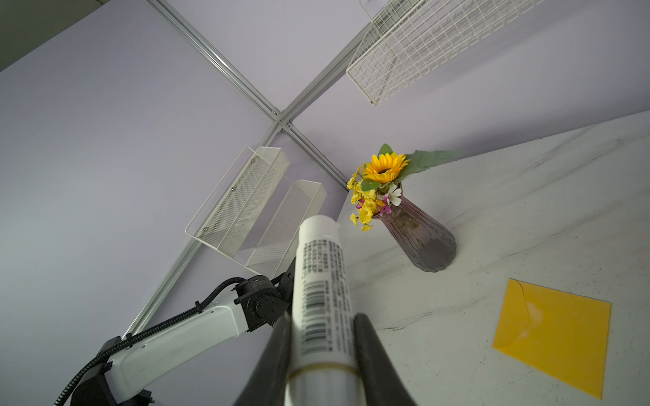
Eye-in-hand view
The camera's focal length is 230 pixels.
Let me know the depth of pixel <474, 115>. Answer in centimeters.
53.9 centimeters
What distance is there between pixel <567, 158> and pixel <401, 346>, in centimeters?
46.2 centimeters
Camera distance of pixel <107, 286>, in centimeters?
57.1 centimeters
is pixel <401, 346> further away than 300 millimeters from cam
yes
